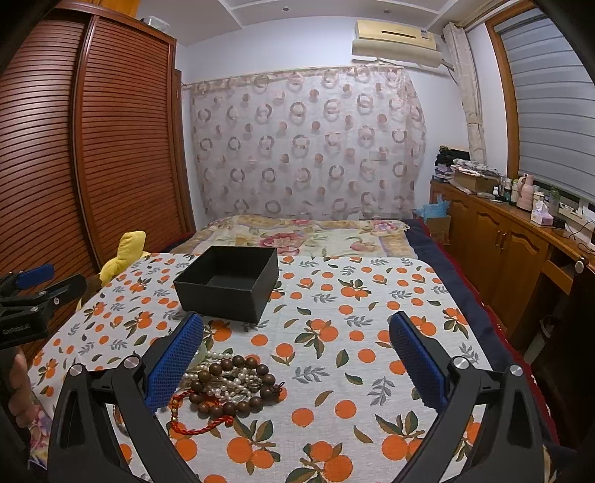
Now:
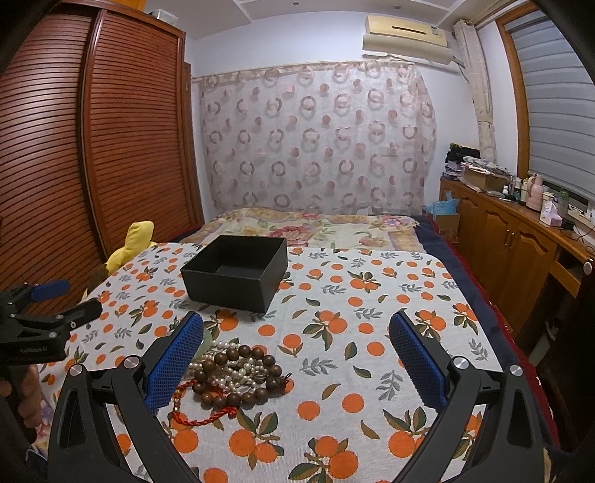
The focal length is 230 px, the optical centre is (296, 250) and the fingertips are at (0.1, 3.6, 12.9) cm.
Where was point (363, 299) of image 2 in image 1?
[354, 307]
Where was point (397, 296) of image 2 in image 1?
[387, 303]
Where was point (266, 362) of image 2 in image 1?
[260, 371]
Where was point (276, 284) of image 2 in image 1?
[267, 293]
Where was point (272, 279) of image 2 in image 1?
[263, 289]
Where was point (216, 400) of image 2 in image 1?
[213, 409]
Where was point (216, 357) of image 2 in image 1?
[211, 368]
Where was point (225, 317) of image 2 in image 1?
[218, 327]
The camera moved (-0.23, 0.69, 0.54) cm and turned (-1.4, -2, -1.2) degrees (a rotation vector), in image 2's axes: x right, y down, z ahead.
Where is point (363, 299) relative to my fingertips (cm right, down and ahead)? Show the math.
Same point in image 1: (354, 307)
Lens distortion: small
Corrected for the turn = (354, 307) rotated by (1.4, 2, 1.2) degrees = (361, 303)
Shift in y = 303 − 299 = 4 px, too small to triangulate
Depth by eye ≈ 31.6 cm
Right of the camera ≈ 9.8 cm
Down from the camera ≈ 7.0 cm
From the fingertips = (right, down, depth) − fingertips = (9.8, 7.0, 31.6) − (0.1, 3.6, 12.9) = (9.7, 3.4, 18.7) cm
Between the fingers? no
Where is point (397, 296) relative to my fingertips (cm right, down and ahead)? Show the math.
Same point in image 1: (387, 303)
Lens distortion: small
Corrected for the turn = (387, 303) rotated by (1.4, 2, 1.2) degrees = (395, 300)
Shift in y = 300 − 296 = 4 px, too small to triangulate
Depth by eye ≈ 31.4 cm
Right of the camera ≈ 15.1 cm
Down from the camera ≈ 6.8 cm
From the fingertips = (right, down, depth) − fingertips = (15.1, 6.8, 31.4) − (0.1, 3.6, 12.9) = (15.0, 3.2, 18.5) cm
Between the fingers? no
